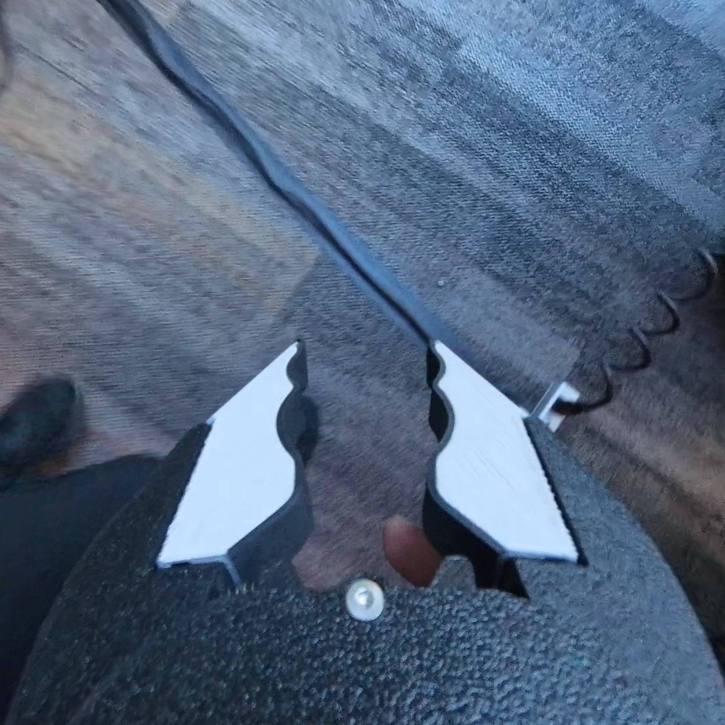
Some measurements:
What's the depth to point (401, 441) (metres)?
The camera is 0.618 m from point (401, 441).
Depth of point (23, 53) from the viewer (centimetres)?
69.0 cm, roughly.
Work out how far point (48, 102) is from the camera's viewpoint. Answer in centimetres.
Roughly 68.0 cm from the viewpoint.
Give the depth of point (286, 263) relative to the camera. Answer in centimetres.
About 65.7 cm.
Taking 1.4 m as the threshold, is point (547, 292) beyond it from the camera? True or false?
false
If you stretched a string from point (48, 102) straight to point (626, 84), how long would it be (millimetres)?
Approximately 1115 mm.
